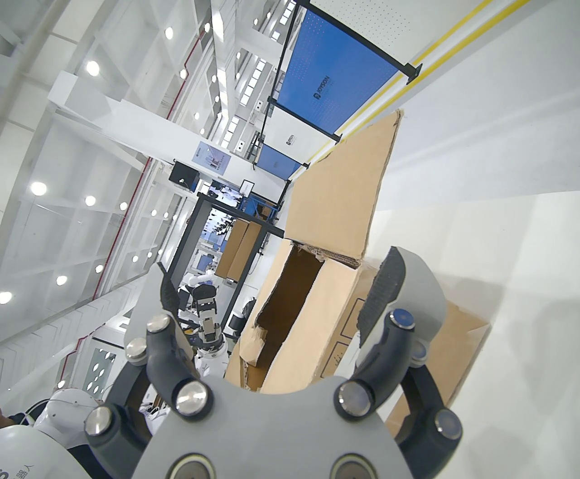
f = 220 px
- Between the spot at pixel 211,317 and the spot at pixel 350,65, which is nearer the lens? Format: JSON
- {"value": "spot at pixel 211,317"}
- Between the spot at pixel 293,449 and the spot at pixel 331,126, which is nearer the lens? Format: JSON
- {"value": "spot at pixel 293,449"}
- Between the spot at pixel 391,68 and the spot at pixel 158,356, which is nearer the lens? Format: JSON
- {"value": "spot at pixel 158,356"}
